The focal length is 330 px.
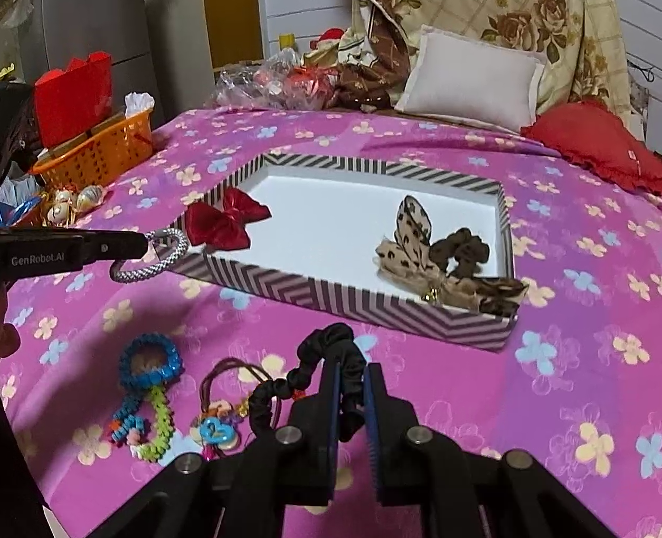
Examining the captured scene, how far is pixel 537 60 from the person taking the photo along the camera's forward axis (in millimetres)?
709

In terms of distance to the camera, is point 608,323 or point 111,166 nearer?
point 608,323

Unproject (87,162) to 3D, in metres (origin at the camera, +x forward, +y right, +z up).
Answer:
(0.511, -0.513, 0.231)

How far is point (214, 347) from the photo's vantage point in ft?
0.769

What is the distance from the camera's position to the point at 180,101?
1560mm

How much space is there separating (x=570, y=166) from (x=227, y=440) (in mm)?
700

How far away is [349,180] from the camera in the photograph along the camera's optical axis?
0.417 metres

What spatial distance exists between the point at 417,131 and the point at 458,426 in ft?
1.808

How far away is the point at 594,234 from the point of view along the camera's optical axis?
1.033ft

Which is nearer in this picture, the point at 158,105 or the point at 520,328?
the point at 520,328

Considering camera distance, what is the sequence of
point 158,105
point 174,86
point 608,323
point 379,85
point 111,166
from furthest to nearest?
point 174,86, point 158,105, point 379,85, point 111,166, point 608,323

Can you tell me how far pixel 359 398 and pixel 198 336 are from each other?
18.1 centimetres

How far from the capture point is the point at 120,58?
3.247 ft

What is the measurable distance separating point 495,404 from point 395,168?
0.299 metres

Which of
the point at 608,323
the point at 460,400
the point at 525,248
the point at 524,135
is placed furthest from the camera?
the point at 524,135

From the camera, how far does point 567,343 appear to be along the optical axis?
8.03 inches

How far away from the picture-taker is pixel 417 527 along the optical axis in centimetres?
12.7

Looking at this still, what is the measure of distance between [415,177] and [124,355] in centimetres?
36.9

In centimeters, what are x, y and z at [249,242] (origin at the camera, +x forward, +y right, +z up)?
(32.7, -8.5, 2.8)

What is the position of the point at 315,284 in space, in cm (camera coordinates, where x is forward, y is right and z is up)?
(23.1, -1.1, -1.1)

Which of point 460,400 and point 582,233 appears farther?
point 582,233

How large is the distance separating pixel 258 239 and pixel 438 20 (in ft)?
3.337

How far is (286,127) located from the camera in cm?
65.6
